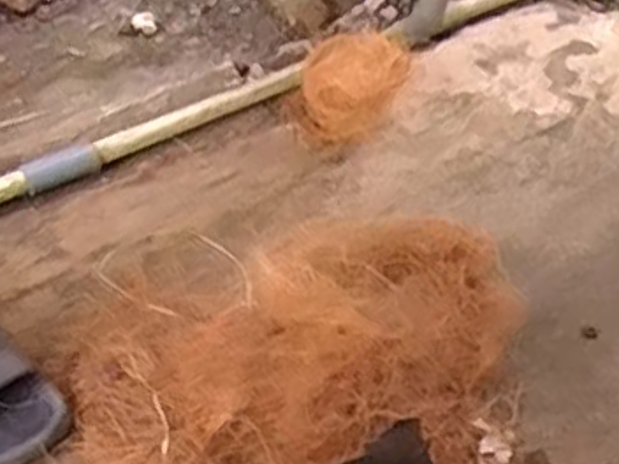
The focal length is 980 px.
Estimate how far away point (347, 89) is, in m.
0.893
